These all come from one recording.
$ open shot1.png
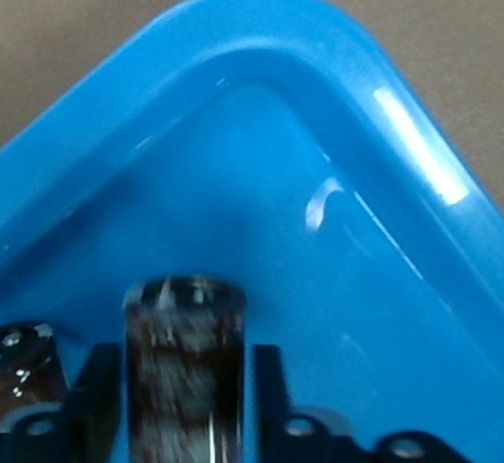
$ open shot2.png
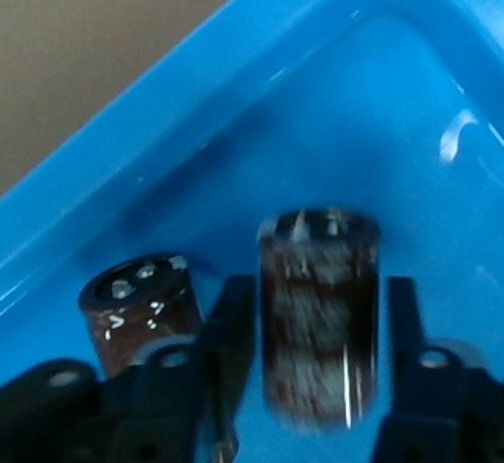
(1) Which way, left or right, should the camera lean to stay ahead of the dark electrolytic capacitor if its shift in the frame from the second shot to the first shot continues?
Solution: left
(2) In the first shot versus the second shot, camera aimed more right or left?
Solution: right
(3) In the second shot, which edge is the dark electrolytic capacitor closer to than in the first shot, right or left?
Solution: right
